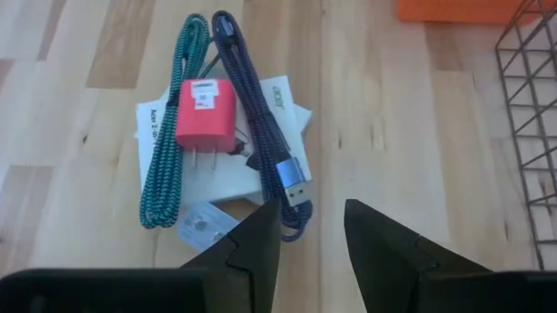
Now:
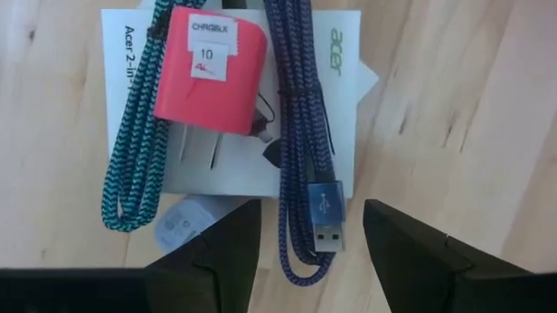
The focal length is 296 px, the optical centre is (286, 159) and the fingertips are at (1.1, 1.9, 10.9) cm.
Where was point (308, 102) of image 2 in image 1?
[265, 120]
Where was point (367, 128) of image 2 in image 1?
[316, 153]
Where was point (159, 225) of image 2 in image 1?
[181, 224]
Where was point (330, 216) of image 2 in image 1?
[294, 178]
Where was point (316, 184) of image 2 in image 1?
[281, 163]
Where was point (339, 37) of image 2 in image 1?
[278, 90]
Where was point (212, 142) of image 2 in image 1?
[211, 161]
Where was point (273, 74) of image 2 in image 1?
[243, 116]
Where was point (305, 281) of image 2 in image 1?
[290, 238]
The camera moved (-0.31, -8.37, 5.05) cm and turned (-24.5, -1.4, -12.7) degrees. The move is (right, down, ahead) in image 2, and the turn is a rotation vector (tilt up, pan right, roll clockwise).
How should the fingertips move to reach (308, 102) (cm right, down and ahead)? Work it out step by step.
Same point in image 1: (265, 120)
Lens distortion: small
Without the rotation = (265, 120) rotated by (24.5, 1.4, 12.7) degrees = (296, -28)
Parallax in y = -28 - 102 = -130 px
Pixels from centre = -28 - 159 = -187 px
Depth = (focal length × move down - pixels from centre × move ahead) / parallax = (296 × (-8.37) - (-187) × 5.05) / (-130) = (-2477.52 - (-944.35)) / (-130) = -1533.17 / (-130) = 11.8 cm
Right of the camera = (x - centre x) × depth / focal length = (308 - 286) × 11.8 / 296 = 0.9 cm
Down from the camera = (y - centre y) × depth / focal length = (102 - 159) × 11.8 / 296 = -2.3 cm
From the fingertips = (right, down, depth) - fingertips = (0.9, -2.3, 11.8) - (1.1, 1.9, 10.9) = (-0.2, -4.2, 0.9) cm
Between the fingers? no
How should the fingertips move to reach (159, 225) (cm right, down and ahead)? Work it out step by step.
Same point in image 1: (181, 224)
Lens distortion: small
Without the rotation = (181, 224) rotated by (24.5, 1.4, 12.7) degrees = (190, 72)
Parallax in y = 72 - 225 = -153 px
Pixels from centre = 72 - 159 = -87 px
Depth = (focal length × move down - pixels from centre × move ahead) / parallax = (296 × (-8.37) - (-87) × 5.05) / (-153) = (-2477.52 - (-439.35)) / (-153) = -2038.17 / (-153) = 13.3 cm
Right of the camera = (x - centre x) × depth / focal length = (159 - 286) × 13.3 / 296 = -5.7 cm
Down from the camera = (y - centre y) × depth / focal length = (225 - 159) × 13.3 / 296 = 3.0 cm
From the fingertips = (right, down, depth) - fingertips = (-5.7, 3.0, 13.3) - (1.1, 1.9, 10.9) = (-6.8, 1.1, 2.4) cm
Between the fingers? no
